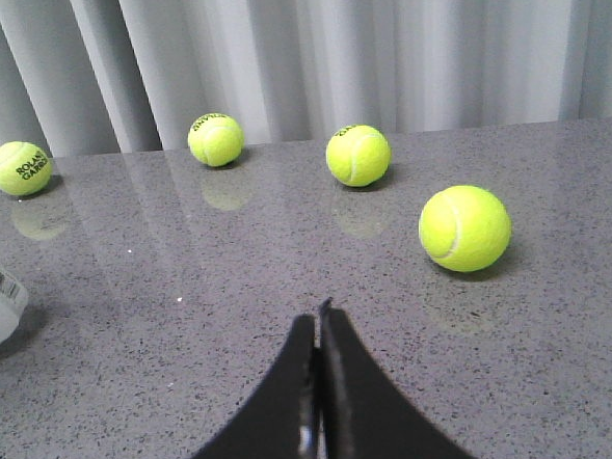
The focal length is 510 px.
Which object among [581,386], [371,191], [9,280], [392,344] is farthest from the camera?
[371,191]

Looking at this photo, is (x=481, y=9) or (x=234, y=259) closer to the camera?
(x=234, y=259)

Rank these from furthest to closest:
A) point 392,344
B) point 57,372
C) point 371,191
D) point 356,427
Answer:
point 371,191, point 57,372, point 392,344, point 356,427

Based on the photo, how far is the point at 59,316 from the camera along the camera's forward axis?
1.400 feet

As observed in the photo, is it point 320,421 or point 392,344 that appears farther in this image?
point 392,344

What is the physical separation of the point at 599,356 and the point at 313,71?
49.2 cm

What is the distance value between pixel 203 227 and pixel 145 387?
0.205 m

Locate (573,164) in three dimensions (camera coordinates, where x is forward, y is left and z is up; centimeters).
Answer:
(52.5, -27.4, 6.7)

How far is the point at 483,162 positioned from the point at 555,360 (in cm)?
29.0

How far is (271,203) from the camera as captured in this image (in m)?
0.546

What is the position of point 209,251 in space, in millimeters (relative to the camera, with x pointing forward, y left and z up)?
(478, 90, -21)

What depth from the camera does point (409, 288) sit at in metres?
0.392

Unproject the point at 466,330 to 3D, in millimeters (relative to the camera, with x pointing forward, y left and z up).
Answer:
(346, -107, -68)

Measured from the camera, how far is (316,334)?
0.766ft

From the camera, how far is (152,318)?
0.407 metres

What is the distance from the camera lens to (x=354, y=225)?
481 millimetres

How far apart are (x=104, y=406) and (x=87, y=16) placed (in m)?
0.522

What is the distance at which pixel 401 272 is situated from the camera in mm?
410

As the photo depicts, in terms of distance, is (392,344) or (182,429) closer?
(182,429)

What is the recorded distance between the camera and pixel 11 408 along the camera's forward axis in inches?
13.67

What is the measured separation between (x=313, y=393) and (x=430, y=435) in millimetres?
23

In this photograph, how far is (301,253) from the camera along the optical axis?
454 mm

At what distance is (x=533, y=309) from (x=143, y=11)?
572 millimetres
